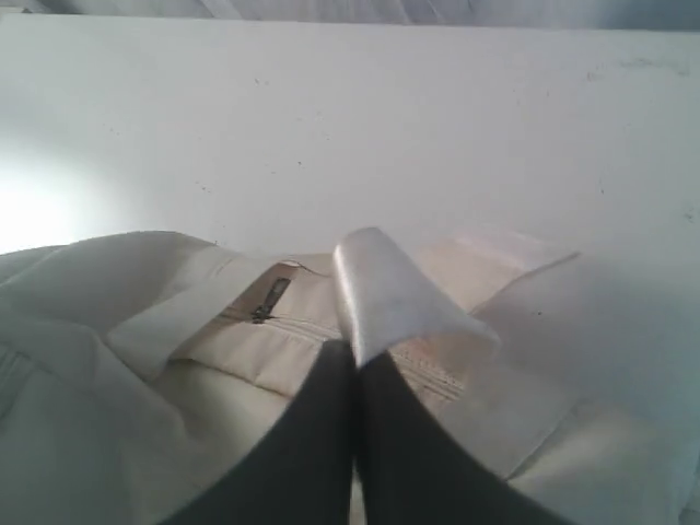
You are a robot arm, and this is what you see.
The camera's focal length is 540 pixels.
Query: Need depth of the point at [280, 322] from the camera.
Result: about 32.6 cm
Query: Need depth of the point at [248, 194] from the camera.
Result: about 48.6 cm
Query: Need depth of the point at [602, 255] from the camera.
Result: about 32.8 cm
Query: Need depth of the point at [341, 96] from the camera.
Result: about 48.2 cm
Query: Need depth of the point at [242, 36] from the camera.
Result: about 58.8 cm
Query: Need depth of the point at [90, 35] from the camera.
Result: about 75.0 cm
